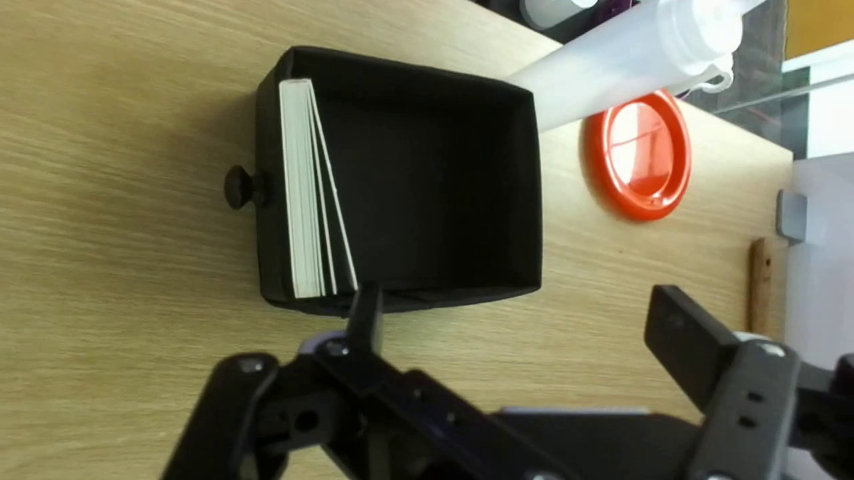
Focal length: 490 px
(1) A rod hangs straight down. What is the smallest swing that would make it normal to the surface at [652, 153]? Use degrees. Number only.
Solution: 2
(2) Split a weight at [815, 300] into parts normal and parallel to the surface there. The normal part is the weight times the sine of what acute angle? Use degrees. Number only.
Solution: 2
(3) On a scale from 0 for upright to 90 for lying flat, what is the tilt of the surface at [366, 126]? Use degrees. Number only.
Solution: 89
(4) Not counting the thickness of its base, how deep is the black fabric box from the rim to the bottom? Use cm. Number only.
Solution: 6.6
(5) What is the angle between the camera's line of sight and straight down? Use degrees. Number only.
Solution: 30
